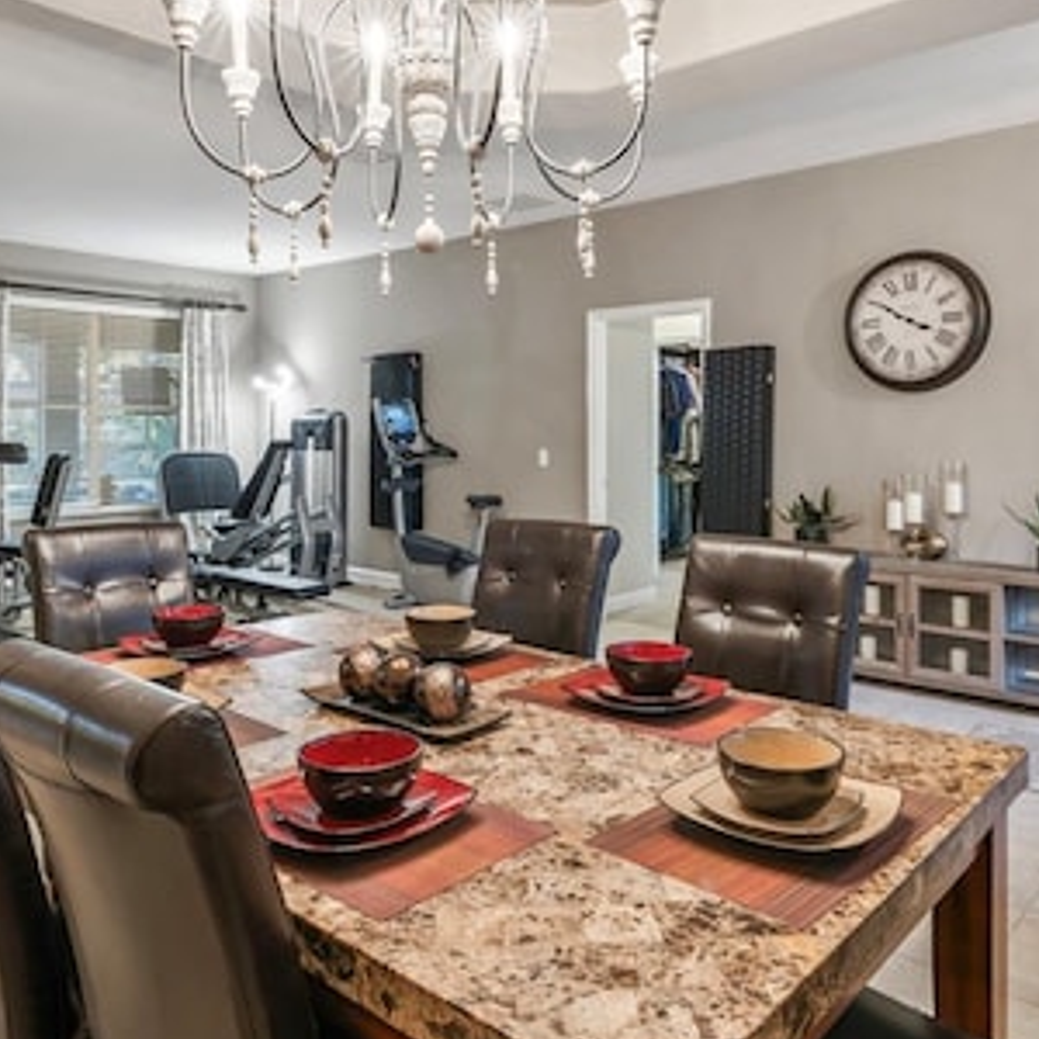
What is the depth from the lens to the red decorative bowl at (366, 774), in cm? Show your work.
Edge pixels: (296, 765), (422, 765)
Real size parallel to the image plane ≈ 16.2 cm
Size in the image = 422 − 296 = 126 px
Focal length ≈ 900 px
Depth = focal length × real size / size in the image = 900 × 16.2 / 126 = 115.7 cm
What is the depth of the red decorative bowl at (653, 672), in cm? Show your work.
Edge pixels: (604, 663), (691, 663)
Real size parallel to the image plane ≈ 16.3 cm
Size in the image = 691 − 604 = 87 px
Depth = focal length × real size / size in the image = 900 × 16.3 / 87 = 168.6 cm
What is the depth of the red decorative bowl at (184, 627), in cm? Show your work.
Edge pixels: (153, 628), (225, 621)
Real size parallel to the image plane ≈ 16.7 cm
Size in the image = √((225 − 153)² + (628 − 621)²) = 72 px
Depth = focal length × real size / size in the image = 900 × 16.7 / 72 = 208.8 cm
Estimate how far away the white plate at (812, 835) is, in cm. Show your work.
Edge pixels: (659, 796), (902, 814)
Real size parallel to the image plane ≈ 31.4 cm
Size in the image = √((902 − 659)² + (814 − 796)²) = 244 px
Depth = focal length × real size / size in the image = 900 × 31.4 / 244 = 115.8 cm
